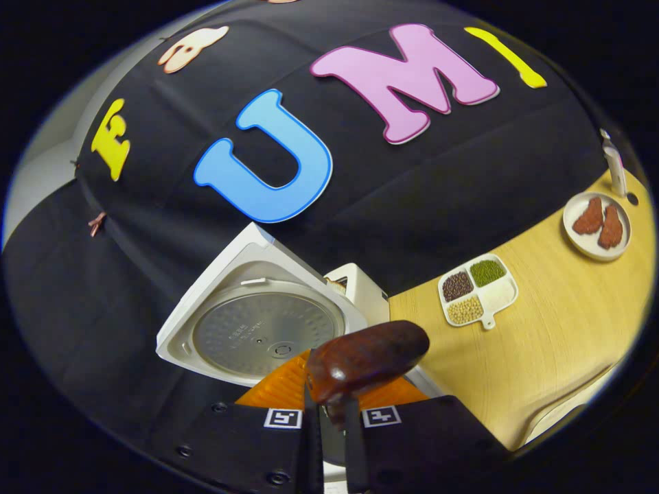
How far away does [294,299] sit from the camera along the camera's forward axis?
0.22 meters

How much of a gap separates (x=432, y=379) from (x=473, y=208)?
44.0cm

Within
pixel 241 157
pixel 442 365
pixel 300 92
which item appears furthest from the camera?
pixel 241 157

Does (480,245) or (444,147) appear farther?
(480,245)

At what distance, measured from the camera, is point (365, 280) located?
48.8 centimetres

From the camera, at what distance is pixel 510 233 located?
18.21 inches

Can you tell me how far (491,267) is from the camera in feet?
1.24

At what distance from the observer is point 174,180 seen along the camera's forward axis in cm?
45.3

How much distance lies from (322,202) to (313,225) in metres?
0.07

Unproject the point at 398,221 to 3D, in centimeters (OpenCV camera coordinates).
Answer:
(16.4, -7.0, 50.1)

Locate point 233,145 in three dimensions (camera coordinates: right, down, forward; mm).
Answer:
(-220, -268, 423)

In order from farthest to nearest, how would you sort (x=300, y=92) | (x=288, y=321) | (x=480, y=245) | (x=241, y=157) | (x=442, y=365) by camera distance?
1. (x=480, y=245)
2. (x=241, y=157)
3. (x=300, y=92)
4. (x=442, y=365)
5. (x=288, y=321)

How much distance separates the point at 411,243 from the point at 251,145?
46.9cm

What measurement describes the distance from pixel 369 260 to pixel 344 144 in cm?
33.2

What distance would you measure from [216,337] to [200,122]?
21.04 inches

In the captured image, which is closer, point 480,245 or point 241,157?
point 241,157

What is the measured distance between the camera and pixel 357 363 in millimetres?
71

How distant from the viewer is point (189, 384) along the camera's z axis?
0.61 metres

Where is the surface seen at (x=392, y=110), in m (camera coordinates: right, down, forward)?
(0.131, -0.323, 0.359)

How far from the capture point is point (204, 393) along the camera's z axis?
0.64 metres

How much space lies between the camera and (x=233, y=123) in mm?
395

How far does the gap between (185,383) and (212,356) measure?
77.2 cm
